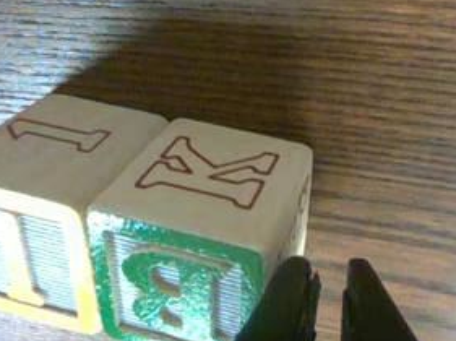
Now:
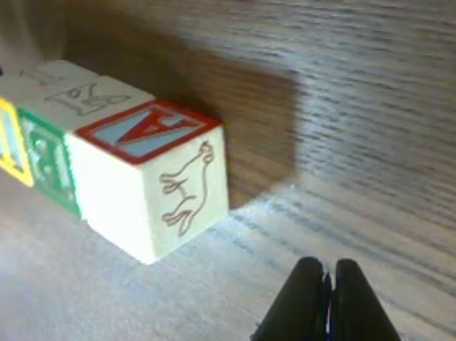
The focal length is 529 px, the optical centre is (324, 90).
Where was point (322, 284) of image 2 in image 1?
on the gripper
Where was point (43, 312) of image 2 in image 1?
out of view
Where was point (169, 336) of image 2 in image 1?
out of view
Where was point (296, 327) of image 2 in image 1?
on the gripper
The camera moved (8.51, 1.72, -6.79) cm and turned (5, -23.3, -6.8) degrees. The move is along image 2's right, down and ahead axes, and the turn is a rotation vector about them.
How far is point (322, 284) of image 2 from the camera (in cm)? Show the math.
In image 1: it moves with the camera, so can't triangulate
Depth ≈ 8.4 cm
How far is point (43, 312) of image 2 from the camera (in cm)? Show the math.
In image 1: out of view, so can't triangulate
Depth ≈ 30.7 cm
